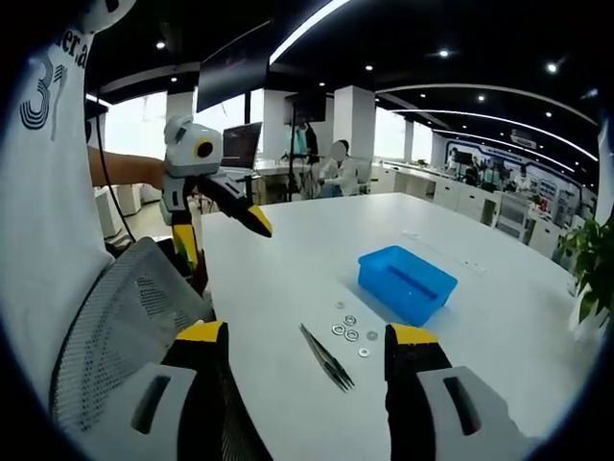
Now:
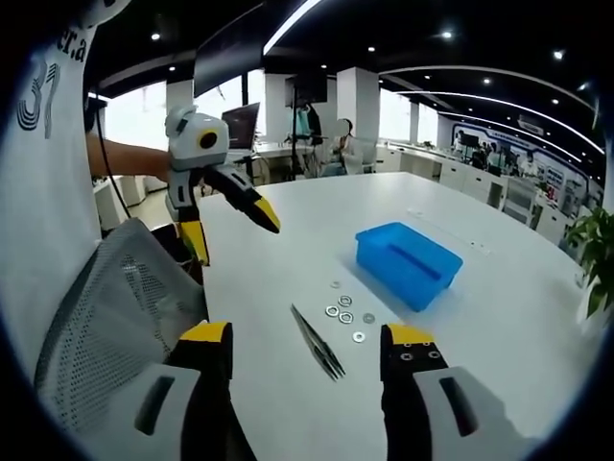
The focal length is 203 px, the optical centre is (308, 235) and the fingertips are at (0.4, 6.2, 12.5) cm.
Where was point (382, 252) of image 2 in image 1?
[382, 274]
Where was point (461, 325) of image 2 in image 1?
[457, 339]
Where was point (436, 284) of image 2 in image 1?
[433, 303]
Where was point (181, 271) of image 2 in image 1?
[188, 285]
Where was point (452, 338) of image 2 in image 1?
[449, 351]
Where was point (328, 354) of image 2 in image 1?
[338, 368]
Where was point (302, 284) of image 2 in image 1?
[308, 305]
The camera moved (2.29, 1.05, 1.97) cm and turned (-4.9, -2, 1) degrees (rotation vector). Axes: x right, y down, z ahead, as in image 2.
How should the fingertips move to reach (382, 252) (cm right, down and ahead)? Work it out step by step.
Match in image 1: (382, 274)
Lens distortion: small
Without the rotation = (382, 274) rotated by (4.9, 2, -1) degrees = (390, 255)
Parallax in x = 390 − 382 = 8 px, too small to triangulate
Estimated depth ≈ 29.3 cm
Right of the camera ≈ 11.2 cm
Down from the camera ≈ 2.6 cm
From the fingertips = (right, down, depth) − fingertips = (11.2, 2.6, 29.3) − (0.4, 6.2, 12.5) = (10.8, -3.6, 16.8) cm
Between the fingers? no
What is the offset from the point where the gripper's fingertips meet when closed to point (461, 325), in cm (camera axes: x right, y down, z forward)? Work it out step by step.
Match in image 1: (457, 339)
Lens distortion: too large to triangulate
Estimated depth ≈ 21.3 cm
Right of the camera ≈ 22.6 cm
Down from the camera ≈ 13.2 cm
From the fingertips = (right, down, depth) − fingertips = (22.6, 13.2, 21.3) − (0.4, 6.2, 12.5) = (22.2, 7.0, 8.8) cm
Between the fingers? no
